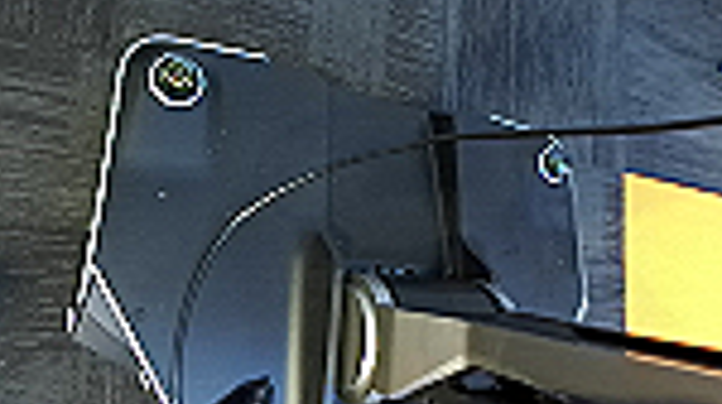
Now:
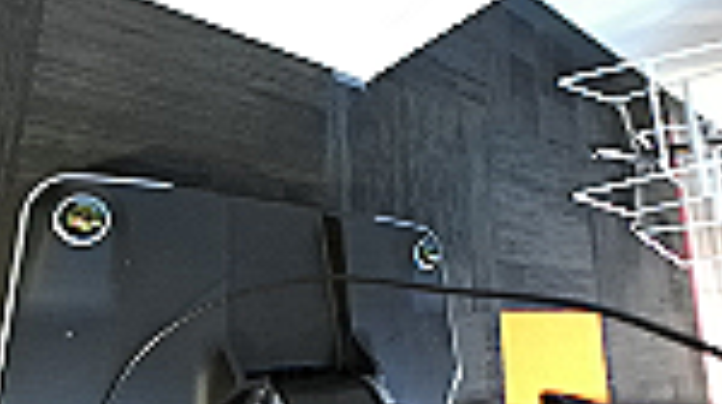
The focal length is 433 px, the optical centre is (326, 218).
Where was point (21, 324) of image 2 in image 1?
[117, 178]
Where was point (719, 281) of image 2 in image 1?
out of view
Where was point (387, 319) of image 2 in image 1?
[503, 230]
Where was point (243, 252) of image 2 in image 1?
[342, 141]
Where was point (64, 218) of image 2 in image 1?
[160, 76]
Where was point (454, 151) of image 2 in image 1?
[581, 72]
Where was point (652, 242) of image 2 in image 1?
out of view
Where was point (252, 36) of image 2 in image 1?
out of view
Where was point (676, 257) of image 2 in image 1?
out of view
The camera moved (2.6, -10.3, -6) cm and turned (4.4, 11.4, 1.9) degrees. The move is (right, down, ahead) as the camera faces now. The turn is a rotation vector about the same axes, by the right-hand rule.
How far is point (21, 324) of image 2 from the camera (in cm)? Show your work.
Same point in image 1: (117, 178)
Lens distortion: small
With the camera's turn undone = (117, 178) rotated by (-4.4, -11.4, -1.9) degrees = (-2, 218)
Disparity in y = 218 - 324 = -106 px
Pixels from centre = 218 - 218 = 0 px
Depth = (focal length * move down - pixels from centre * move ahead) / disparity = (433 * (-10.3) - 0 * (-6)) / (-106) = (-4459.9 - 0) / (-106) = -4459.9 / (-106) = 42.1 cm
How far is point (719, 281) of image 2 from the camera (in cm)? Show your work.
Same point in image 1: out of view, so can't triangulate
Estimated depth: about 229.0 cm
